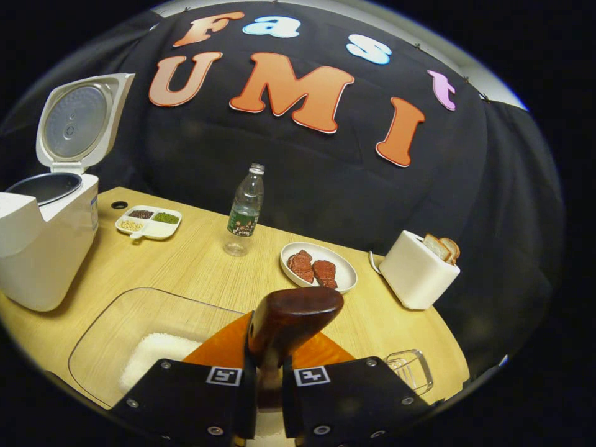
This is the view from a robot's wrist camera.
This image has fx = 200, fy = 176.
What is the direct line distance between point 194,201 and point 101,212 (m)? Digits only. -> 0.361
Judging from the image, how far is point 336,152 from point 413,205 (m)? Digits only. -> 0.396
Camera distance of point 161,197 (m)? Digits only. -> 0.666
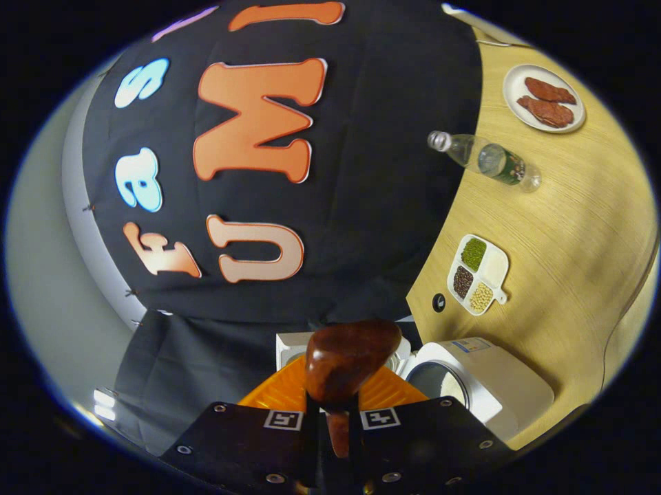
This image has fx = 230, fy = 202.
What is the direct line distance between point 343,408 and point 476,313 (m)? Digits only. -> 0.443
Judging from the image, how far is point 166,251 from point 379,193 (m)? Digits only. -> 0.776
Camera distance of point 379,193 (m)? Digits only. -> 0.570
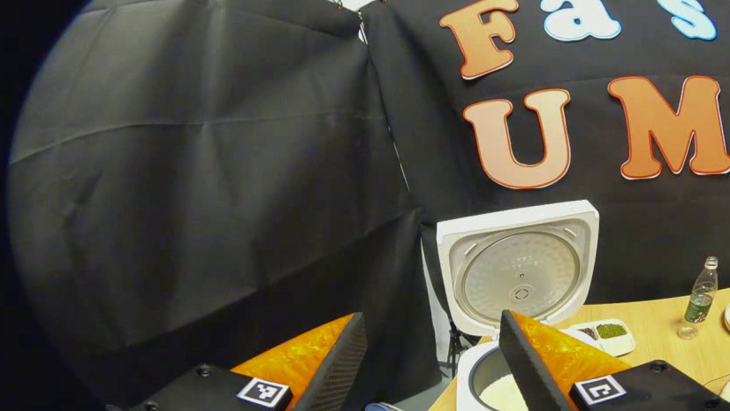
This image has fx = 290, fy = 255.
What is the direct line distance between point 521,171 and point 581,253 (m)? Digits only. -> 0.462
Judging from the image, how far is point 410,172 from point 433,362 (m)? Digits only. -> 1.064
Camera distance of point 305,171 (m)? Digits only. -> 0.705
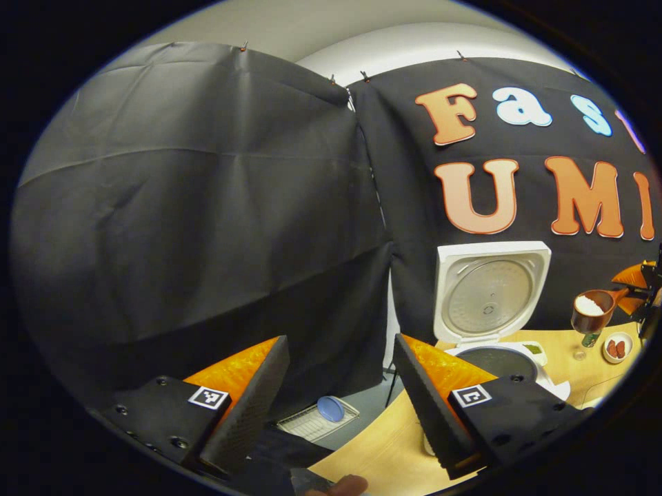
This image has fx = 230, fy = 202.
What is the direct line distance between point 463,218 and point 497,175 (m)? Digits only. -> 0.237
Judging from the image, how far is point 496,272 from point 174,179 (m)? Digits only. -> 0.656
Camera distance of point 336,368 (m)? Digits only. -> 0.906
